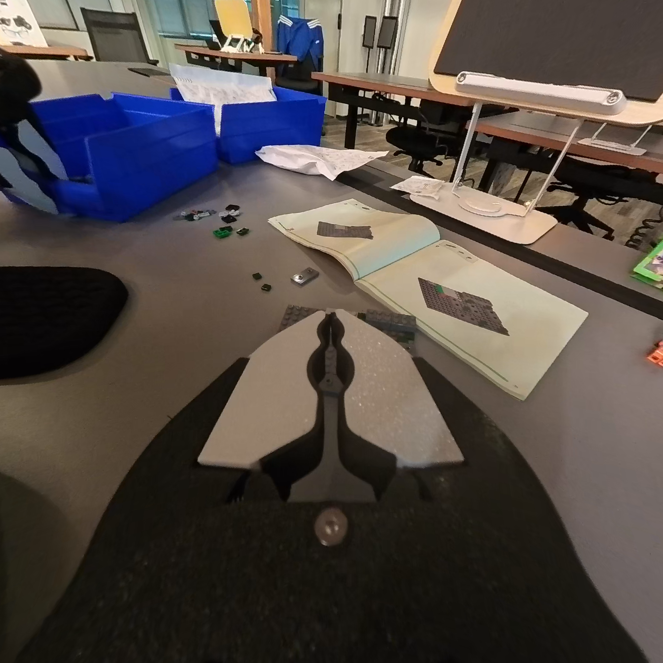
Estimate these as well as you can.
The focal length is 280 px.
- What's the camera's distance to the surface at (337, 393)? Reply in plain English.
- Measured from the camera, the surface at (337, 393) is 8.5 inches away.
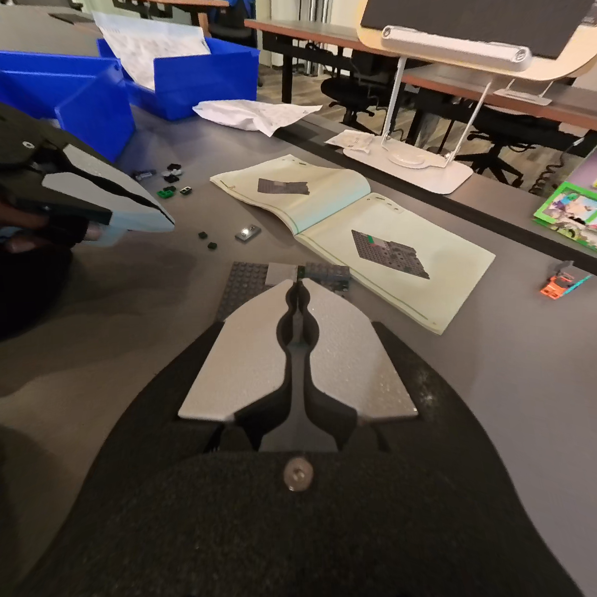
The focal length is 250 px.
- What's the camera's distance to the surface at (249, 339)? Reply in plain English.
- Measured from the camera, the surface at (249, 339) is 3.4 inches away.
